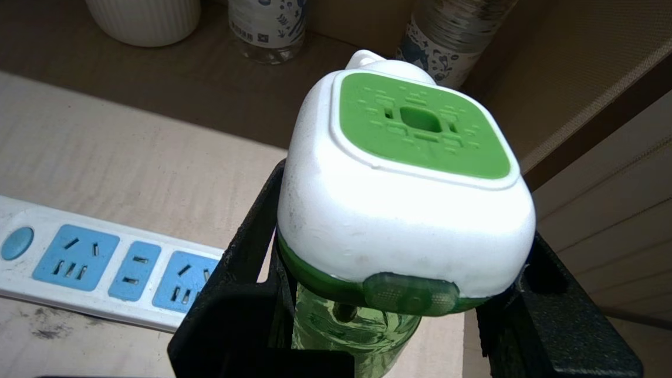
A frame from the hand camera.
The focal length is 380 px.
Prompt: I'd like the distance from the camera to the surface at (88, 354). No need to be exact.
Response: approximately 22cm

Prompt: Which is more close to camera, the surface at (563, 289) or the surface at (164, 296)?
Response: the surface at (563, 289)

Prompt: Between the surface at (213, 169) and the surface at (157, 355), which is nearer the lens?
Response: the surface at (157, 355)

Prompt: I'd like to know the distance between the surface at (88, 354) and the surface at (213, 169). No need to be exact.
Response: approximately 15cm

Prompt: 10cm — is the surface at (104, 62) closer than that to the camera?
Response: no

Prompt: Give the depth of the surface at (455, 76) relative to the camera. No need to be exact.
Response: approximately 32cm

